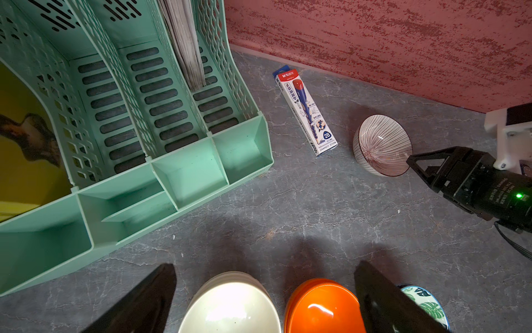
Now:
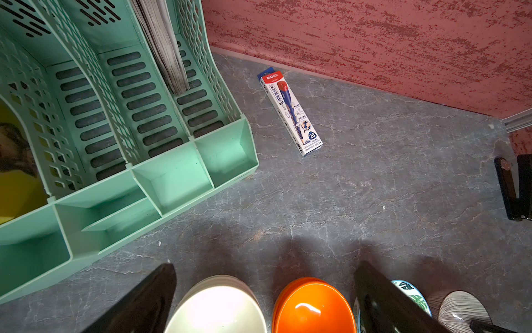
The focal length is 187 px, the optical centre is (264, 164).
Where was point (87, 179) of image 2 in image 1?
[106, 171]
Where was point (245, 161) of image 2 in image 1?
[259, 159]
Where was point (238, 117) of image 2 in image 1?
[255, 114]
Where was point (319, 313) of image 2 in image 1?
[332, 315]
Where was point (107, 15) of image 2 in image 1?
[129, 10]
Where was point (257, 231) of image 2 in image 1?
[270, 230]
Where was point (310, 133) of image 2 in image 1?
[325, 133]
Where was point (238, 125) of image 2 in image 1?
[255, 123]
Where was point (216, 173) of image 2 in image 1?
[230, 169]
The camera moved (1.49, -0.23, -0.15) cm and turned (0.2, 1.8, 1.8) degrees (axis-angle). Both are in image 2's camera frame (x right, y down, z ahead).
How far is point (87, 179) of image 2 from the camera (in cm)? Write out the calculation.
In image 1: (106, 171)
Lens distortion: small
Without the rotation = (106, 171) rotated by (-0.2, -1.8, -1.8) degrees = (96, 177)
Disparity in x = 96 - 87 = 9 px, too small to triangulate
Depth by eye: about 28.7 cm
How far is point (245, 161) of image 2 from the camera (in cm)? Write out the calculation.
In image 1: (259, 159)
Lens distortion: small
Without the rotation = (259, 159) rotated by (-0.2, -1.8, -1.8) degrees = (253, 160)
Disparity in x = 253 - 245 = 8 px, too small to triangulate
Depth by eye: about 35.1 cm
